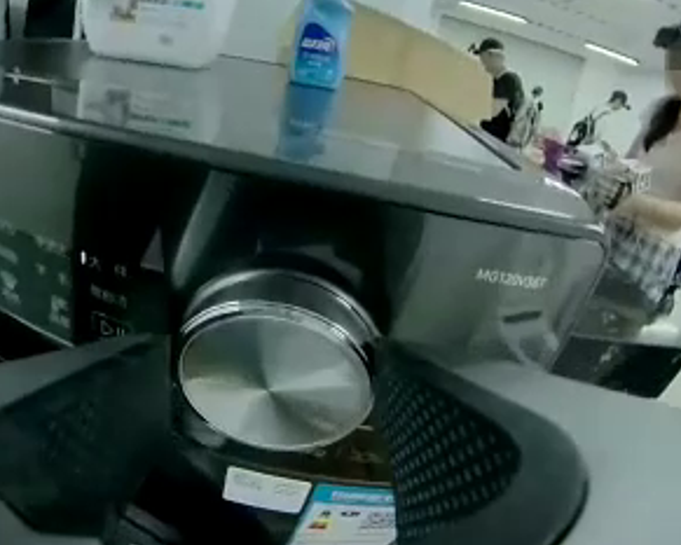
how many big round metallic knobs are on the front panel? just one
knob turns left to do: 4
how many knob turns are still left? there are 4 knob turns left to do.
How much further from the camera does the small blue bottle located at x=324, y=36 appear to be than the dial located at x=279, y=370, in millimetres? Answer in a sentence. The difference in camera distance, the small blue bottle located at x=324, y=36 minus the dial located at x=279, y=370, is 170mm.
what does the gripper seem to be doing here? reaching to turn a knob
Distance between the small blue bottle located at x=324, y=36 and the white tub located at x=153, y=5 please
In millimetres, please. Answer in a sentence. The 3D distance between the small blue bottle located at x=324, y=36 and the white tub located at x=153, y=5 comes to 160mm.
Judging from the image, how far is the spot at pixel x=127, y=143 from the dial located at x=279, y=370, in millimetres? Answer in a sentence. The Euclidean distance from the spot at pixel x=127, y=143 to the dial located at x=279, y=370 measures 81mm.
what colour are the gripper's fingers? black
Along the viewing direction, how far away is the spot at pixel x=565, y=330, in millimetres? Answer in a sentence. The estimated depth of the spot at pixel x=565, y=330 from the camera is 123mm.
